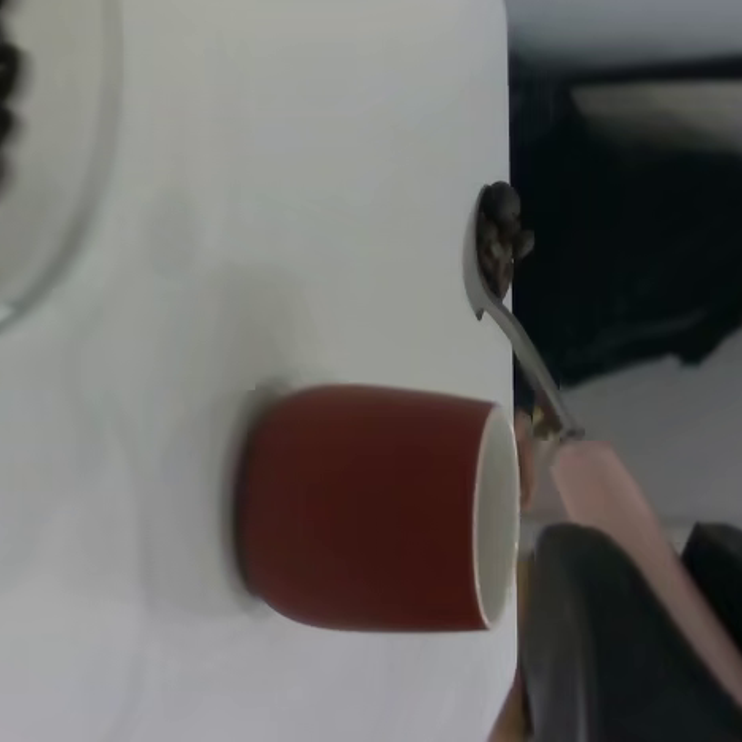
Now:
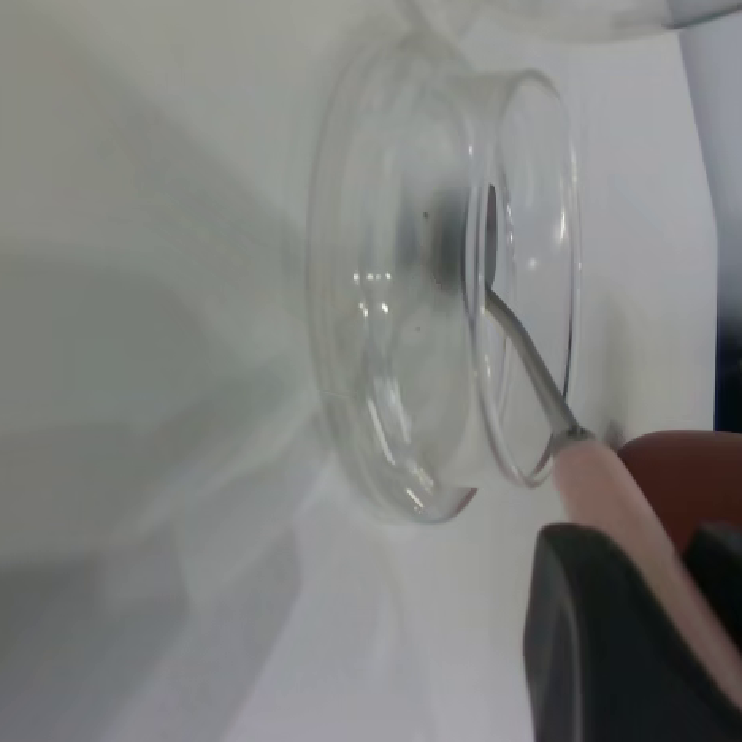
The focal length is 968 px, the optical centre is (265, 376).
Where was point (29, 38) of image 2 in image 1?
out of view
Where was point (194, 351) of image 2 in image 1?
out of view
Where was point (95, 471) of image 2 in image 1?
out of view
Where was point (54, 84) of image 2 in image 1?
out of view
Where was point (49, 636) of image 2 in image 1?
out of view
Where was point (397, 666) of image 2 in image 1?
out of view
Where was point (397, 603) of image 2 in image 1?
out of view
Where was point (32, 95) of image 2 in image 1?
out of view
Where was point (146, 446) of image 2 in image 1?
out of view
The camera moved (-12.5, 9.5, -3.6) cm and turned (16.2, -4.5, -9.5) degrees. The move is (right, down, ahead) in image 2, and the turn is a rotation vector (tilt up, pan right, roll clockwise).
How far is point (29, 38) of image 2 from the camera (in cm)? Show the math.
In image 1: out of view, so can't triangulate
Depth ≈ 10.1 cm
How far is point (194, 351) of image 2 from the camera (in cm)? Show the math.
In image 1: out of view, so can't triangulate
Depth ≈ 12.9 cm
